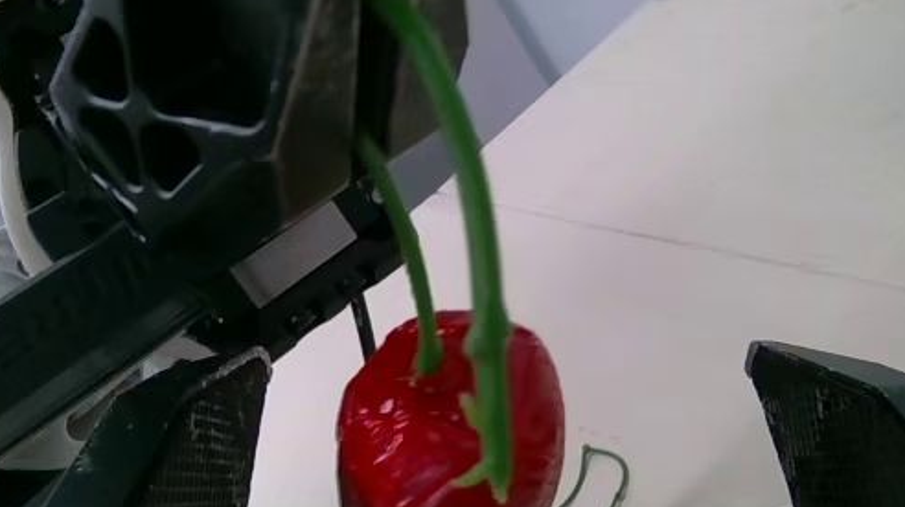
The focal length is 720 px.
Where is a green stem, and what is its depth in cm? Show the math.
Location: (429, 359)
Edge pixels: (373, 141), (435, 372)
Size in the image = √((435 − 373)² + (372 − 141)²) = 239 px
True size ≈ 2.8 cm
Depth = focal length × true size / size in the image = 720 × 2.8 / 239 = 8.4 cm
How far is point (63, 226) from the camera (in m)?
0.110
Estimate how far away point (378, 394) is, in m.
0.087
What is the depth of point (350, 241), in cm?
11.1
